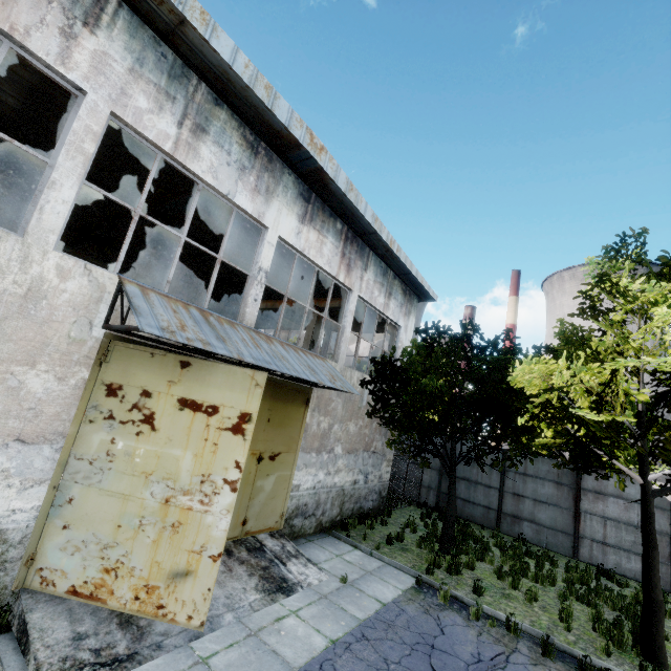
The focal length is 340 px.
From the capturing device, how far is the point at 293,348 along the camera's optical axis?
9.04 meters

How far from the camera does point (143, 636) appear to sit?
501cm

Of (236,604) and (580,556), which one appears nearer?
(236,604)

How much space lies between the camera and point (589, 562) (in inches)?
531

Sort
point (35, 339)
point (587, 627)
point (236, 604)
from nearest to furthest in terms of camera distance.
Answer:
point (35, 339)
point (236, 604)
point (587, 627)

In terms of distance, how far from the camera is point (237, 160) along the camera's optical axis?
777cm

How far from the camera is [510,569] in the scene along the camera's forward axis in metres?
10.2

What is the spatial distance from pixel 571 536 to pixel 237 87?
1939 cm

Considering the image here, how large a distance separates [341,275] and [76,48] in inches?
303

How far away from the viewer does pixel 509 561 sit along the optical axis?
38.2ft

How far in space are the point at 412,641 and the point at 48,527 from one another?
262 inches

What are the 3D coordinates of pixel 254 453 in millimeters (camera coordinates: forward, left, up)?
(8461, 2049, -2975)

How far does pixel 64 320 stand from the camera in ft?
17.5

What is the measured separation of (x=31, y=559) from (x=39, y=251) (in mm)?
4649

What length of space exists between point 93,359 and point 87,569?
3.21 m

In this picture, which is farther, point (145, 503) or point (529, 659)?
point (529, 659)

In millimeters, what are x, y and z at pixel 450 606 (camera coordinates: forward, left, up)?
(7941, -2717, -6415)

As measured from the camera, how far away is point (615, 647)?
755cm

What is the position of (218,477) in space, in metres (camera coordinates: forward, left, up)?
(5.33, 1.86, -2.26)

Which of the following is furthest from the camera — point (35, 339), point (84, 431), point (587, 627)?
point (587, 627)

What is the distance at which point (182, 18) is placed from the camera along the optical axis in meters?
5.98

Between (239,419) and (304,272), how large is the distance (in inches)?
461

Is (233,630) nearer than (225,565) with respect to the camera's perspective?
Yes
